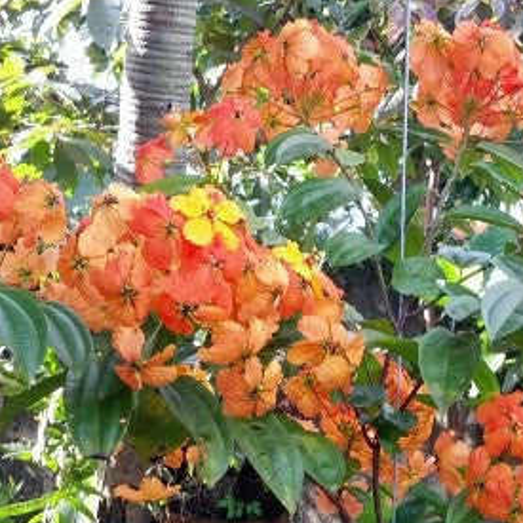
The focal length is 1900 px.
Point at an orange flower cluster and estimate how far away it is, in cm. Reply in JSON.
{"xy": [206, 297], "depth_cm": 134.5}
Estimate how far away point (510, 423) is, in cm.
152.4
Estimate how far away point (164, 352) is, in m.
1.363
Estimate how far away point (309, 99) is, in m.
1.603
